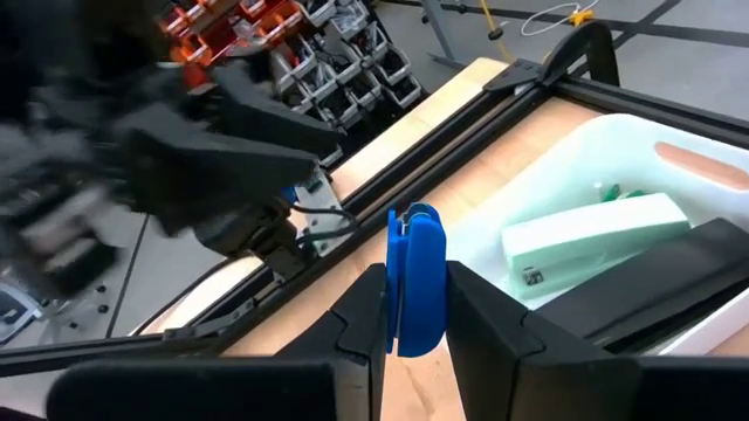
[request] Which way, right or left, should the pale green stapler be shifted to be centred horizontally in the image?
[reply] left
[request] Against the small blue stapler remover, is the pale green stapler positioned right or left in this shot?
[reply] right
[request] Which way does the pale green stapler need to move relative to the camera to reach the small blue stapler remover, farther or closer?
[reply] closer
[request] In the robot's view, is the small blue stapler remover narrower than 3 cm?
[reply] yes
